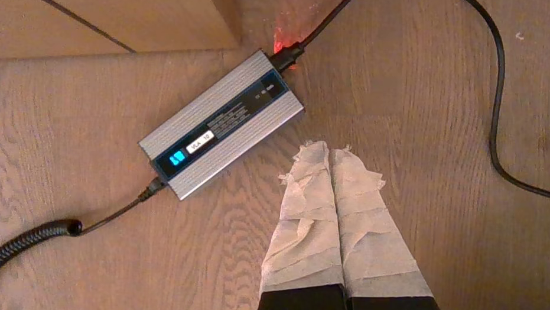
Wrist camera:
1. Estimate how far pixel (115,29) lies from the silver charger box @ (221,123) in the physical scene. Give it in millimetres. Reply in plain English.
The actual distance between the silver charger box @ (221,123) and pixel (115,29) is close to 174 mm.
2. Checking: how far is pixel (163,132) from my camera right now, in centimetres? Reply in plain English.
From the lens, pixel (163,132) is about 54.7 cm away.
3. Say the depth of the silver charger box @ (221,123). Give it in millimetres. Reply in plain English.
From where the picture was taken, the silver charger box @ (221,123) is about 543 mm away.
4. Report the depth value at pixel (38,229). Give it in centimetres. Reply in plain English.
Seen from the camera, pixel (38,229) lies at a depth of 58.4 cm.
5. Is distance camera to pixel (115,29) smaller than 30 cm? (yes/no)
No
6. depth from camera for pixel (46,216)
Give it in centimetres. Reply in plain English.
The camera sees pixel (46,216) at a depth of 61.2 cm.
